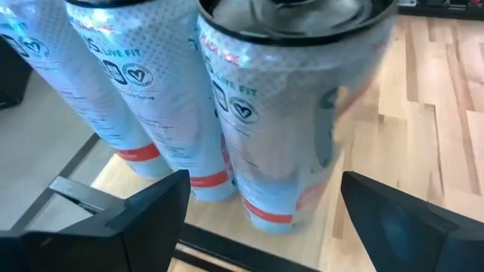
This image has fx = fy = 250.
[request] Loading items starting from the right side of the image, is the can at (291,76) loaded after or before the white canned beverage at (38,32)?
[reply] before
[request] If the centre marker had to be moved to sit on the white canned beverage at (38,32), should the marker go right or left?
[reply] left
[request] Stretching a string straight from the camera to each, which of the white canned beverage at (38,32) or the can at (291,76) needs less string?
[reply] the can
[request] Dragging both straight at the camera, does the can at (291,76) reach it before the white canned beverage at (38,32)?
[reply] yes
